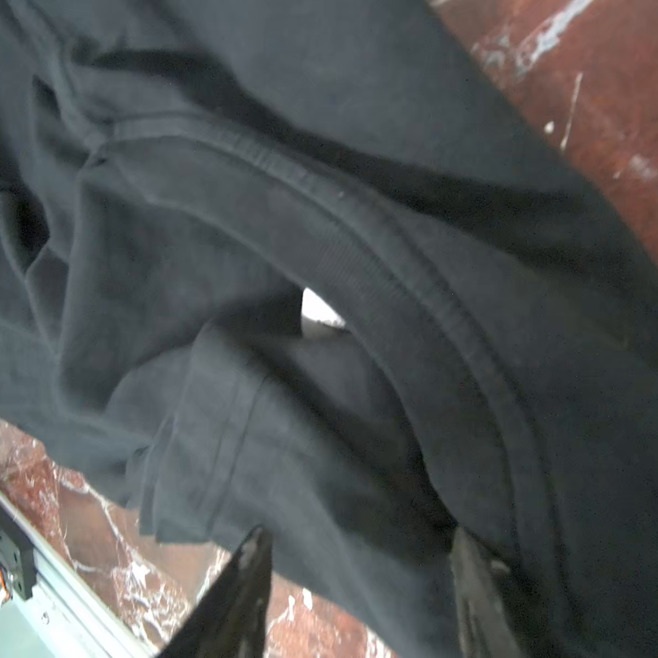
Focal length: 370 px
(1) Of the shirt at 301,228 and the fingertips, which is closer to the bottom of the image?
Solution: the fingertips
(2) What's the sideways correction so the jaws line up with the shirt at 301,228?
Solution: 1.4 cm left
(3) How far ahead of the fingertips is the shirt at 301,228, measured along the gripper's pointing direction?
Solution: 3.6 cm
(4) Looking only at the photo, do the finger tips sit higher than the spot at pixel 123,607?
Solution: yes
